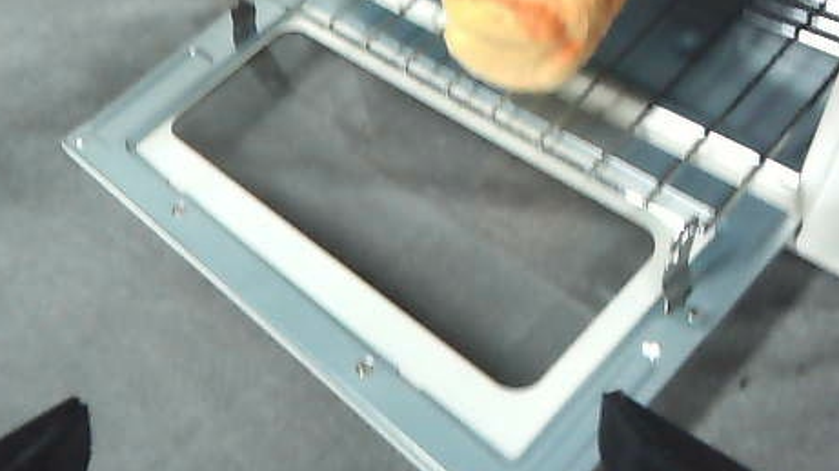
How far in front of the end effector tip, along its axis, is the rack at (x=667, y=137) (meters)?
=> approx. 0.218 meters
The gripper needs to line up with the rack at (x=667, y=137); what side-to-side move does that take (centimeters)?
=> right: 13.0 centimeters
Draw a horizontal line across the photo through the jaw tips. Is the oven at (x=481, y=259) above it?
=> yes
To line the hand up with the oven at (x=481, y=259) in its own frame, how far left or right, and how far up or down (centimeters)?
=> right: 6.2 centimeters, down: 7.8 centimeters
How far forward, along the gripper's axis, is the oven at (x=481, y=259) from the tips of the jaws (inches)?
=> approx. 9.4 inches
